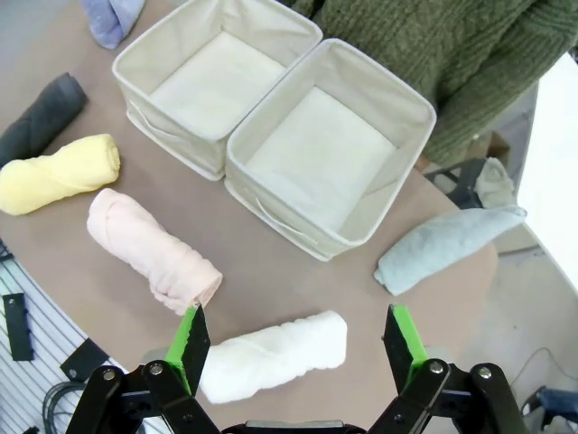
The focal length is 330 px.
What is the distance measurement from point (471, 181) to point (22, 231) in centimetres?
151.1

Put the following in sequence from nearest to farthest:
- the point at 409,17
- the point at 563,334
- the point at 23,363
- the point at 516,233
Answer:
the point at 409,17, the point at 23,363, the point at 516,233, the point at 563,334

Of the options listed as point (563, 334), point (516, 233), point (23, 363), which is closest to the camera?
point (23, 363)

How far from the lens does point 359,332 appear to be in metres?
0.524

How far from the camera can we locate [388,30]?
1.460 feet

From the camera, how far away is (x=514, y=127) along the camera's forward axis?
4.907ft

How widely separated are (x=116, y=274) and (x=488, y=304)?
1.890 meters

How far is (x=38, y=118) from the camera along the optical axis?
1.356 ft

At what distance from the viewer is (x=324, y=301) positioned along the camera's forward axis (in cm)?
52.3

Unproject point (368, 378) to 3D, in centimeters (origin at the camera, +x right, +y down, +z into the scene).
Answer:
(13.5, 26.1, 51.1)

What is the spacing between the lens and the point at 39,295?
54.8cm

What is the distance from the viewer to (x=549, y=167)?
29.24 inches

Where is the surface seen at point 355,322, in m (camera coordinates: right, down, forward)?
(0.110, 0.161, 0.526)

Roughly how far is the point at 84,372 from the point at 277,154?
58.0 centimetres

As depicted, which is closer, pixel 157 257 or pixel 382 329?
pixel 157 257

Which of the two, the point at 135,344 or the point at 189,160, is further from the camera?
the point at 189,160

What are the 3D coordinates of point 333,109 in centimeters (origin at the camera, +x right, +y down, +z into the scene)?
(8.4, -22.1, 59.4)

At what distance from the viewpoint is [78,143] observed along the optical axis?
1.358 ft

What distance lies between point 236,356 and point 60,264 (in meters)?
0.330

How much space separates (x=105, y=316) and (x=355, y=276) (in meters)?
0.418

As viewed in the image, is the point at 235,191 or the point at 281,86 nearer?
the point at 281,86

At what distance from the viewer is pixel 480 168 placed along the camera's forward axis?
1247 millimetres

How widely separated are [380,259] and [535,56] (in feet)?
1.387
